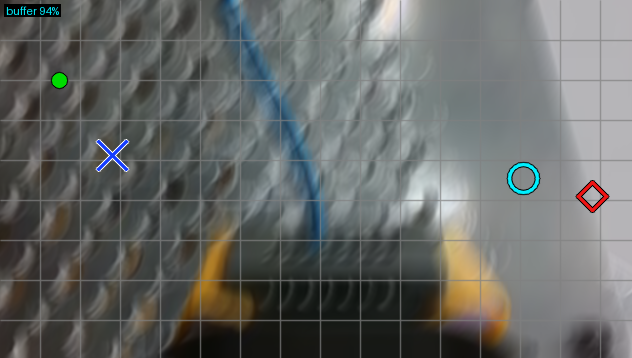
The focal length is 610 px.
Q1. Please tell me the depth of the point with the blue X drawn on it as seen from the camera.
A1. 218mm.

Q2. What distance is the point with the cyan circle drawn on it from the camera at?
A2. 235mm.

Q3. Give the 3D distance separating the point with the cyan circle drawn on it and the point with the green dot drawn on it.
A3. 174mm.

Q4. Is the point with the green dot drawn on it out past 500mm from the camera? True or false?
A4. False.

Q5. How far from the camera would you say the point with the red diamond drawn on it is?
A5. 251mm.

